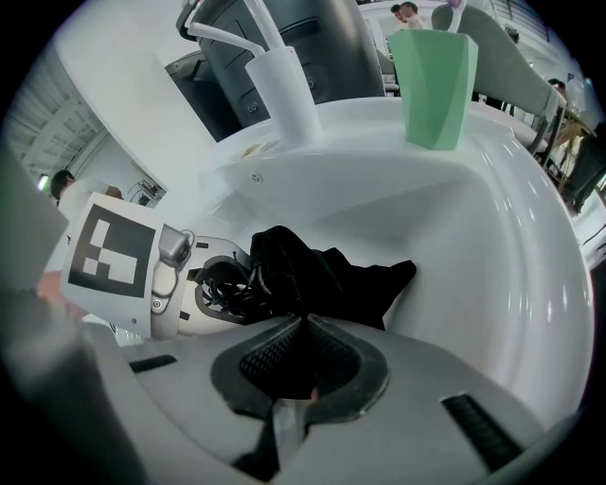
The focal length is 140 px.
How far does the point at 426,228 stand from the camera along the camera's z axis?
0.127m

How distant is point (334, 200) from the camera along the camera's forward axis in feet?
0.590

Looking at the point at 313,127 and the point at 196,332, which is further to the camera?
the point at 313,127

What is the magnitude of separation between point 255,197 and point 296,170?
13.4cm

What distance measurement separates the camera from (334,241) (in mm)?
233

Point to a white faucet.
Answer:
[276,86]

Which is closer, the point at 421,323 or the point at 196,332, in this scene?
the point at 196,332

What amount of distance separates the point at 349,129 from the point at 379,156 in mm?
68

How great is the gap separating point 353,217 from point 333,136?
0.341ft

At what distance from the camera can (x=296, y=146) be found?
6.22 inches

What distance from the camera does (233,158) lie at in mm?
247

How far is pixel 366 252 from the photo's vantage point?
20.3 centimetres

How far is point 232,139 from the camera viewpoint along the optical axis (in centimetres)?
29.4

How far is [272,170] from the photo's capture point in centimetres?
19.6

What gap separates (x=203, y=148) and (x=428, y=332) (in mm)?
715

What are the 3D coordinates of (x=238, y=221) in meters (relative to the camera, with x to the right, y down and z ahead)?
(-0.156, -0.052, 0.310)

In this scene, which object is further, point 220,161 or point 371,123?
point 220,161

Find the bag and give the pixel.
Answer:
(331,276)

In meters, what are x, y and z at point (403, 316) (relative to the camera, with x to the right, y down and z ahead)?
(0.120, 0.090, 0.144)
